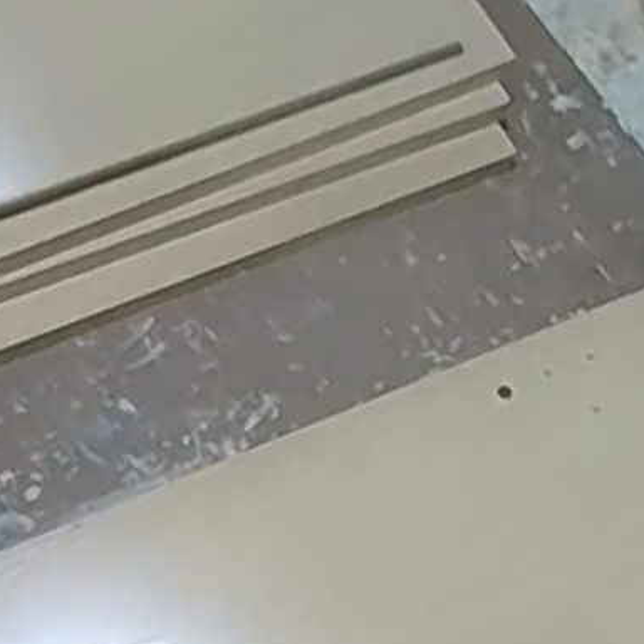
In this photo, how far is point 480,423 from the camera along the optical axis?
0.393m

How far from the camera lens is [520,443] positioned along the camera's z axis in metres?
0.391

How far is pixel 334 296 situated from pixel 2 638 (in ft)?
0.834

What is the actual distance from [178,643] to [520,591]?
0.358ft

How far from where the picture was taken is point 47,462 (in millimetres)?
502

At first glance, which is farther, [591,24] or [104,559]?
[591,24]

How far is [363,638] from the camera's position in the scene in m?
0.353

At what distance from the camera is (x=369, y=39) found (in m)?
0.543

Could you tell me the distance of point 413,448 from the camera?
386 mm

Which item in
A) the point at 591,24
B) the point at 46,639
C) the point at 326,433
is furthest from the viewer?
the point at 591,24

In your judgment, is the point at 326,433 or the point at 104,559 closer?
the point at 104,559

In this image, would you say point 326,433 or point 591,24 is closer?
point 326,433

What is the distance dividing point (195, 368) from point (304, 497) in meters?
0.168

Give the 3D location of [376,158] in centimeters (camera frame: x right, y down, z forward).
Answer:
(2.6, -7.8, 56.7)

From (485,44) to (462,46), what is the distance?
1.2 centimetres

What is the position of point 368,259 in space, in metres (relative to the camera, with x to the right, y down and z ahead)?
(0.022, -0.030, 0.560)

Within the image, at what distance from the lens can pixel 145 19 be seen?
1.721 feet

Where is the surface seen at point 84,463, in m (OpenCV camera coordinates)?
(-0.105, 0.062, 0.504)

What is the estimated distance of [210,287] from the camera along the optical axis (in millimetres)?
542

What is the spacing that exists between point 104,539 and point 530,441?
0.474ft

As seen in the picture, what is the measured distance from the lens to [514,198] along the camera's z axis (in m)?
0.587

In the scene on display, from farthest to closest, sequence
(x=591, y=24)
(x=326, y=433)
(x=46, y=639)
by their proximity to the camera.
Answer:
(x=591, y=24) → (x=326, y=433) → (x=46, y=639)

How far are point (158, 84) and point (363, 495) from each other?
247 millimetres
